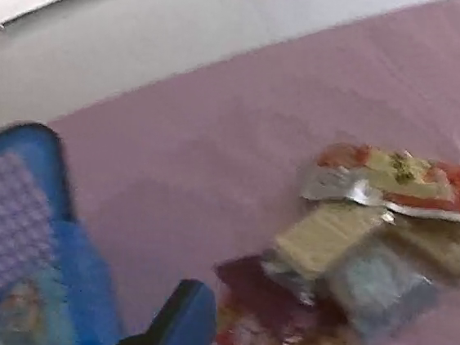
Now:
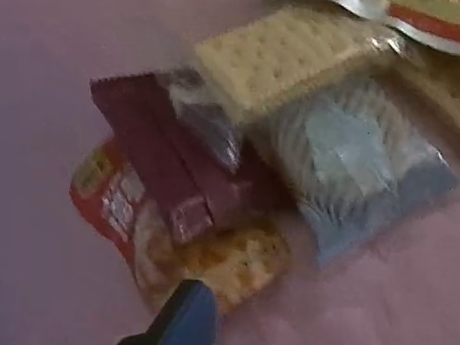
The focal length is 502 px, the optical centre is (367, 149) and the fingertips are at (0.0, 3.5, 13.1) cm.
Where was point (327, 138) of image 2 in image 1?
[359, 280]
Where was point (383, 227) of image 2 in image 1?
[400, 323]
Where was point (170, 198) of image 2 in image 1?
[276, 325]
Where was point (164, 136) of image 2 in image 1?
[264, 292]
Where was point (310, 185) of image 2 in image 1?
[354, 308]
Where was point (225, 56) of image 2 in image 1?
[294, 243]
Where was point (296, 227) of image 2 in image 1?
[349, 331]
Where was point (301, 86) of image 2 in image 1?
[342, 255]
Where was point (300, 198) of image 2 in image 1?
[349, 315]
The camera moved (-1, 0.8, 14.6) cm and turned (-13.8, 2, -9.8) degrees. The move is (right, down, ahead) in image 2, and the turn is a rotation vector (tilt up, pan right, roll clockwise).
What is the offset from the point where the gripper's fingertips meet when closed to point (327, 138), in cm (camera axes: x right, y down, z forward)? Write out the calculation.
Match in image 1: (359, 280)
Lens distortion: too large to triangulate
Depth by eye ≈ 18.5 cm
Right of the camera = (x − centre x) × depth / focal length = (327 − 367) × 18.5 / 502 = -1.5 cm
Down from the camera = (y − centre y) × depth / focal length = (138 − 149) × 18.5 / 502 = -0.4 cm
From the fingertips = (right, down, depth) − fingertips = (-1.5, -0.4, 18.5) − (0.0, 3.5, 13.1) = (-1.5, -3.9, 5.4) cm
Between the fingers? no
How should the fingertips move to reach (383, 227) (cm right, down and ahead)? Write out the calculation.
Match in image 1: (400, 323)
Lens distortion: too large to triangulate
Depth by eye ≈ 19.8 cm
Right of the camera = (x − centre x) × depth / focal length = (383 − 367) × 19.8 / 502 = 0.6 cm
Down from the camera = (y − centre y) × depth / focal length = (227 − 149) × 19.8 / 502 = 3.1 cm
From the fingertips = (right, down, depth) − fingertips = (0.6, 3.1, 19.8) − (0.0, 3.5, 13.1) = (0.6, -0.4, 6.7) cm
Between the fingers? no
